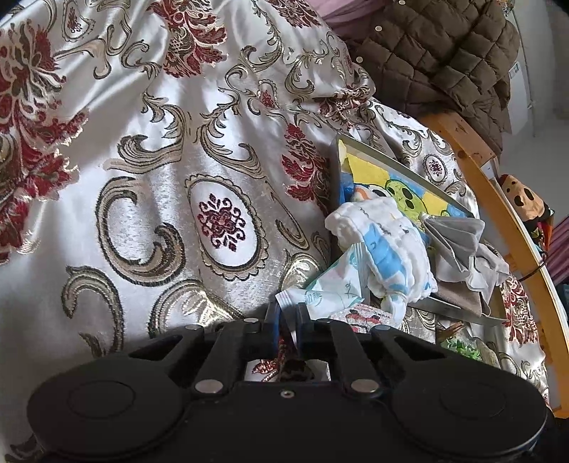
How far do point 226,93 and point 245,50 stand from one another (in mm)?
113

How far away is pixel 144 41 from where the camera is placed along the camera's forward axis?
0.580 ft

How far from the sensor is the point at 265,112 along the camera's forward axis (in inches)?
13.60

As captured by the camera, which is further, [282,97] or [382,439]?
[282,97]

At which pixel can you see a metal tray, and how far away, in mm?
[462, 313], 292 mm

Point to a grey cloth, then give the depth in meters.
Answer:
[459,242], 0.291 meters

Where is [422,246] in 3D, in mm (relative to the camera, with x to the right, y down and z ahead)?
(142, 1, 258)

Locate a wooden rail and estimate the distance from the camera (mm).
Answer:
[516, 232], 469 mm

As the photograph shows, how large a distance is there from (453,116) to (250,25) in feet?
2.110

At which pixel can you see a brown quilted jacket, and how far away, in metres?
(445, 53), 0.545 metres

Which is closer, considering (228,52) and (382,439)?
(382,439)

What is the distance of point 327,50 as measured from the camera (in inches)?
17.22

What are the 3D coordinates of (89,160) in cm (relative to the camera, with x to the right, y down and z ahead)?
(-12.0, -5.2, 12.2)

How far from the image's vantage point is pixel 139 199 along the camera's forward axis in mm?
136

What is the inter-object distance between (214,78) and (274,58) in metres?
0.118

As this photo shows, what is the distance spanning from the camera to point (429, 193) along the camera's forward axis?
1.510ft

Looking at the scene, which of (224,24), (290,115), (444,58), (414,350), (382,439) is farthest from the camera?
(444,58)

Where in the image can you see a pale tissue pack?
(325, 292)

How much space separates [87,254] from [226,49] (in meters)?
0.353

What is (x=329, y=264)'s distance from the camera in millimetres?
248

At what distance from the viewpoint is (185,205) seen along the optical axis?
0.509 feet

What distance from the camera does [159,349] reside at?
75 millimetres
